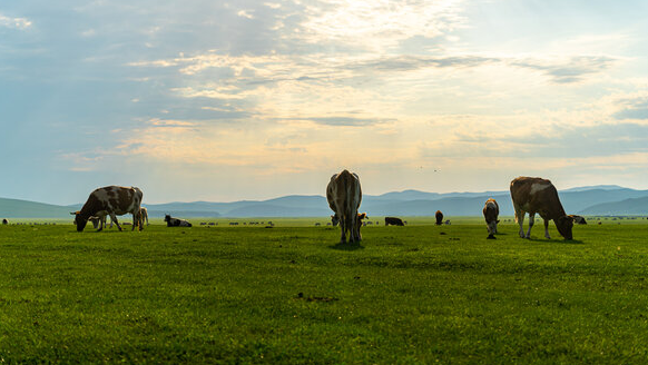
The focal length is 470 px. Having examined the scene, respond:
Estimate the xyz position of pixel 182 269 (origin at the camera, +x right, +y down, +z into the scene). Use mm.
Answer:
(-5260, 3249, 17715)

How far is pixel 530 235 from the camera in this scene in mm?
36684

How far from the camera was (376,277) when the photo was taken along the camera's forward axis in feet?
52.7

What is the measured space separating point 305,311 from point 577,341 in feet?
19.3

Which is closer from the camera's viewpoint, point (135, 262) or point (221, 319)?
point (221, 319)

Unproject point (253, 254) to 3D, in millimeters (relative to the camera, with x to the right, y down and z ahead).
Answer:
(-3238, 3305, 21841)

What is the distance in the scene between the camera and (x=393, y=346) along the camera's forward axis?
905 cm

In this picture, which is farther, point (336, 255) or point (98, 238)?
point (98, 238)

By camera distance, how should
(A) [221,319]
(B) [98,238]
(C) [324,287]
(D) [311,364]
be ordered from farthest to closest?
(B) [98,238] > (C) [324,287] > (A) [221,319] > (D) [311,364]

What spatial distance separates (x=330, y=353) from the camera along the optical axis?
28.3 feet

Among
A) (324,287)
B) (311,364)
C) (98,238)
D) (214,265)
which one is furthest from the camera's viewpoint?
(98,238)

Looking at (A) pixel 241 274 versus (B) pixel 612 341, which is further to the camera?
(A) pixel 241 274

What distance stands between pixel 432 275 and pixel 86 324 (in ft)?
35.8

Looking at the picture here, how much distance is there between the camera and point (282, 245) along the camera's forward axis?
2560 cm

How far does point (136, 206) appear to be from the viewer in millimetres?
43813

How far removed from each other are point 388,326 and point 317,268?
25.8 feet

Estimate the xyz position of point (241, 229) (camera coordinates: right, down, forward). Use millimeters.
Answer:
(-8355, 4792, 48028)

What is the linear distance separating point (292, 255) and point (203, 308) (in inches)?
394

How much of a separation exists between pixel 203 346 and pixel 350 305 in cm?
419

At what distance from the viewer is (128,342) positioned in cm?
923

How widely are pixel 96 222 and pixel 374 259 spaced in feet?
110

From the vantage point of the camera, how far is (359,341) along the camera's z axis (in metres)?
9.27

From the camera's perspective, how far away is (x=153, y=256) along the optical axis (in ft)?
69.9
